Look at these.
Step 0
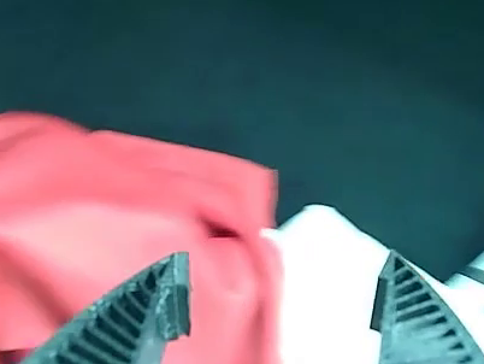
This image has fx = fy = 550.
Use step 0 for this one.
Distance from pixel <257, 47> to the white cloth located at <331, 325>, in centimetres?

18.9

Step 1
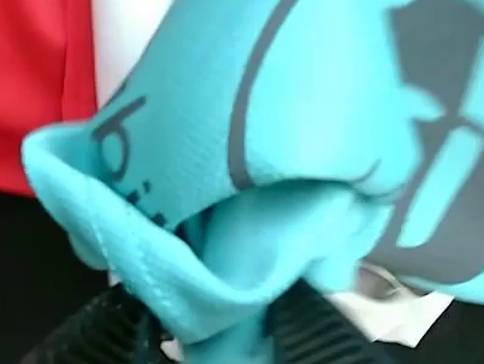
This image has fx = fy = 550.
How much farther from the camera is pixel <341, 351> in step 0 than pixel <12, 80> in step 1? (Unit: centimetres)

10.8

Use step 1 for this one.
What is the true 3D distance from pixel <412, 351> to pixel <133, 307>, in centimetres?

17.4

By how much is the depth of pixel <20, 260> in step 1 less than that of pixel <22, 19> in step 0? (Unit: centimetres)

16.5

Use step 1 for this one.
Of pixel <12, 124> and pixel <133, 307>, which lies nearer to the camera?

pixel <133, 307>

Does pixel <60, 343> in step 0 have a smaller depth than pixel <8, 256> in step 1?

Yes.

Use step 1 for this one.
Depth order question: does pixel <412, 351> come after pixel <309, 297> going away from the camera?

Yes.

